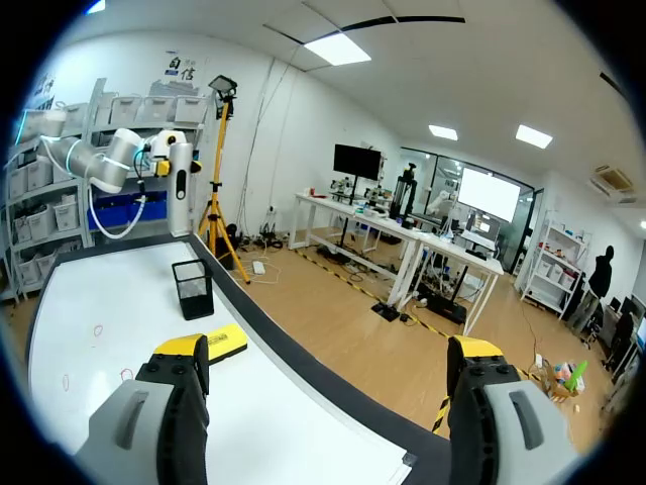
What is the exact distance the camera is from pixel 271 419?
0.707ft

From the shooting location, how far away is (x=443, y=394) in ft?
3.259

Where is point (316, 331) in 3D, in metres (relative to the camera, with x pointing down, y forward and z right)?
(0.621, 1.479, -0.086)

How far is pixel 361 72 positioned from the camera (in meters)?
2.183

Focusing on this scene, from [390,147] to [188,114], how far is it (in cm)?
482.3

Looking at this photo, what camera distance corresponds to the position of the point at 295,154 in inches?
116.18

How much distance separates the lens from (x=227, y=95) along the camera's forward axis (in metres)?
1.291

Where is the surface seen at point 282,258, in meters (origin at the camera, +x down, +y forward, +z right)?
(0.130, 2.505, -0.551)

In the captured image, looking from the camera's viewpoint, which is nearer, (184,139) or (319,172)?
(184,139)

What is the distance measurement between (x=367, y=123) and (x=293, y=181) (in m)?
2.256

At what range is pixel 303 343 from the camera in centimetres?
134.6

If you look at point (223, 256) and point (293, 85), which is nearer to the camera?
point (223, 256)

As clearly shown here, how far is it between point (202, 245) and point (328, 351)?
1.059 metres

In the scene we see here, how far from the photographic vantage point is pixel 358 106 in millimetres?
3514

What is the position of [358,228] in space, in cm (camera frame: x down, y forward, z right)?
(-39.5, 453.6, 65.8)

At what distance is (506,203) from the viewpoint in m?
1.405

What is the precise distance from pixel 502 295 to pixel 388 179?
13.178 ft

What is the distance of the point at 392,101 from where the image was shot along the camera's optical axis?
9.818 ft

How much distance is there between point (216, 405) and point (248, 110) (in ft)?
9.302

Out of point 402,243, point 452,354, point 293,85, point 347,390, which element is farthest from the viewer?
point 402,243

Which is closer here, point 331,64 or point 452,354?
point 452,354

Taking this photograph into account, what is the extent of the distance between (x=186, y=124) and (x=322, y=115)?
233.9 centimetres

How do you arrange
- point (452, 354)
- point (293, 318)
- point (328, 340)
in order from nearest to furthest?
point (452, 354), point (328, 340), point (293, 318)
